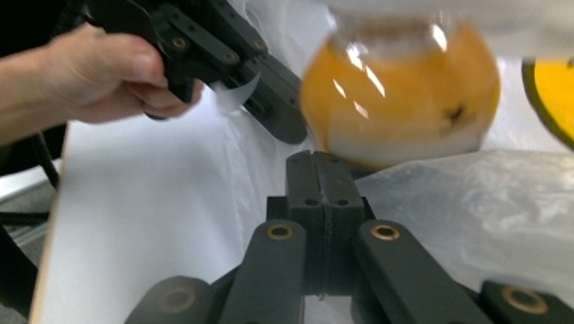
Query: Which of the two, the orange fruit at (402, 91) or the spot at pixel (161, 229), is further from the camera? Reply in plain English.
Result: For the orange fruit at (402, 91) versus the spot at pixel (161, 229), the deeper object is the spot at pixel (161, 229).
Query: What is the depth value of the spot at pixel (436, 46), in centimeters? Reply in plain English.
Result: The estimated depth of the spot at pixel (436, 46) from the camera is 9.0 centimeters.
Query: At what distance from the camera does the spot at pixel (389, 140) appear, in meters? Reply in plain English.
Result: Looking through the camera, the spot at pixel (389, 140) is about 0.083 meters away.
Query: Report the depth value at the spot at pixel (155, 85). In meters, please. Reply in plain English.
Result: From the lens, the spot at pixel (155, 85) is about 0.213 meters away.
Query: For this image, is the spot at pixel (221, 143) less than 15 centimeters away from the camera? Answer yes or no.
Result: no
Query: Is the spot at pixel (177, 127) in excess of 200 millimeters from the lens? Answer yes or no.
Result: yes
